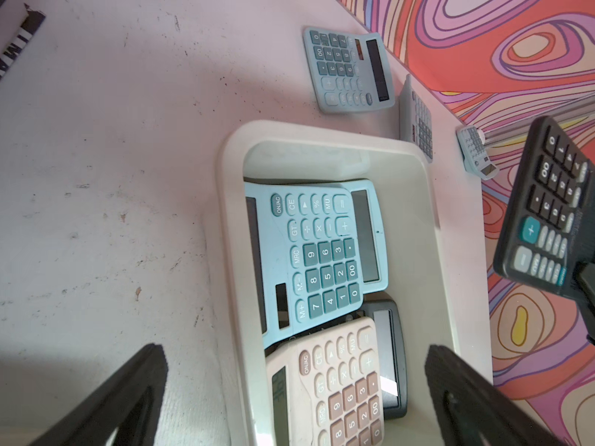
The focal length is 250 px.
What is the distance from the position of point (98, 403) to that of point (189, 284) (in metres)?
0.19

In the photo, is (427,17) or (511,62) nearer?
(427,17)

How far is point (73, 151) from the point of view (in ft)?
0.69

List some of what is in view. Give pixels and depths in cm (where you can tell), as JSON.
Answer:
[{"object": "storage box", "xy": [229, 251]}, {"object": "bench", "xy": [85, 193], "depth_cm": 21.1}]

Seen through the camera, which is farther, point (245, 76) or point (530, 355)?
point (530, 355)

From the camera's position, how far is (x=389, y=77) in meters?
0.41

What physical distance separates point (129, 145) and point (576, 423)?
0.94 metres

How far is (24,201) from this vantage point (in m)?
0.19

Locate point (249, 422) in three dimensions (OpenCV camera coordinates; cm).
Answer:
(-2.5, 9.8, 13.4)

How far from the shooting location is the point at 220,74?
0.942 feet

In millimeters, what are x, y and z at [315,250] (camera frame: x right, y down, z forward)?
(17, 23, 228)

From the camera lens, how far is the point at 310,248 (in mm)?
225

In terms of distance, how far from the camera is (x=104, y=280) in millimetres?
212

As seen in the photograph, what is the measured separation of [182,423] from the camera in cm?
23.1

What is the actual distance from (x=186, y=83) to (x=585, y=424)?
944 millimetres

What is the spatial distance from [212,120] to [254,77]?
0.274ft

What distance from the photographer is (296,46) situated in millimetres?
357

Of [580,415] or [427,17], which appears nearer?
[427,17]
